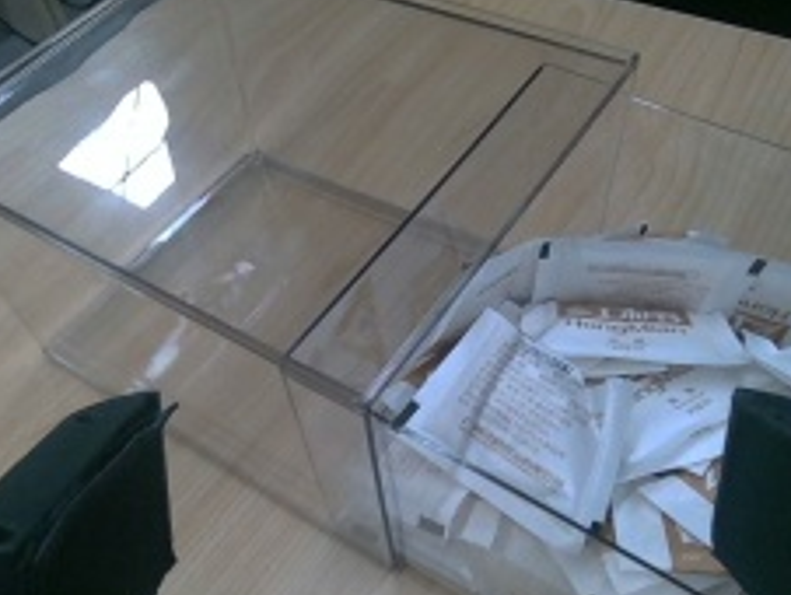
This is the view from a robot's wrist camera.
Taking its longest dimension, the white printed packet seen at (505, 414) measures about 6.0 centimetres.
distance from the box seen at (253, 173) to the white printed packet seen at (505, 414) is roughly 22.7 centimetres
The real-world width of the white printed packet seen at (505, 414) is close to 3.8 centimetres.
